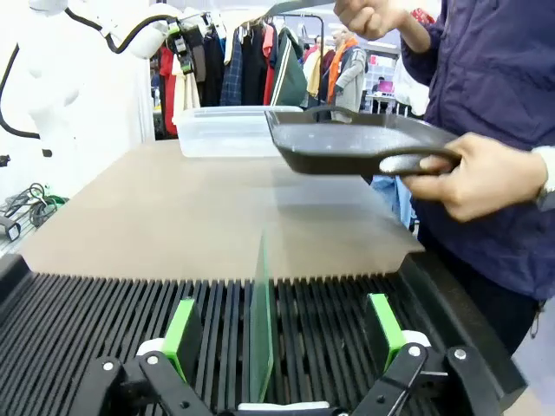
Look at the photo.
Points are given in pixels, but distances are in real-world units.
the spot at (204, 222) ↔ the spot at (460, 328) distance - 354 mm.
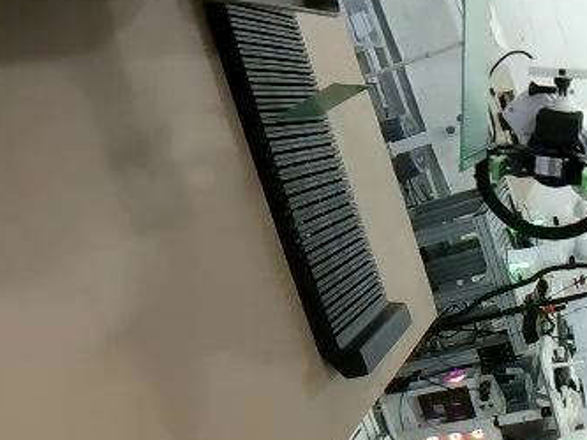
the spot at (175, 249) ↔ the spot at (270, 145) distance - 198 mm.
